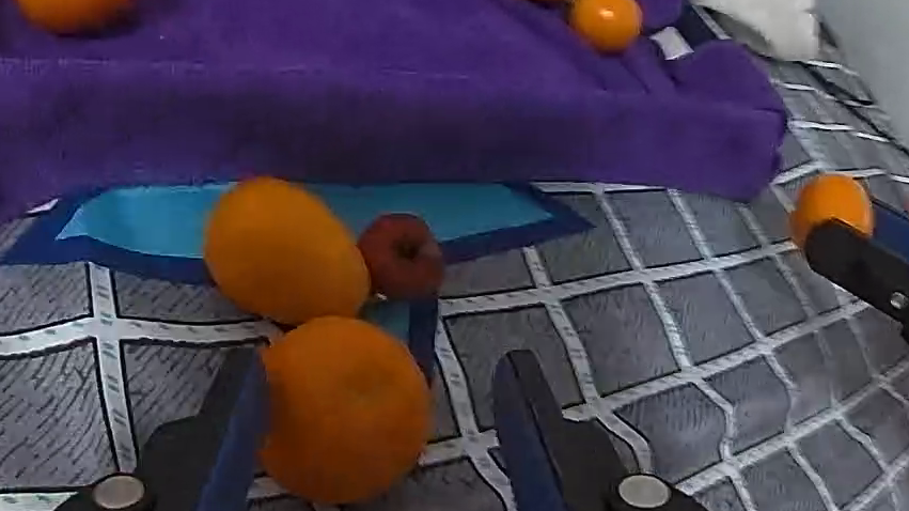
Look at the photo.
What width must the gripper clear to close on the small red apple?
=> About 2.0 cm
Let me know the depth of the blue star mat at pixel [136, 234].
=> About 15.8 cm
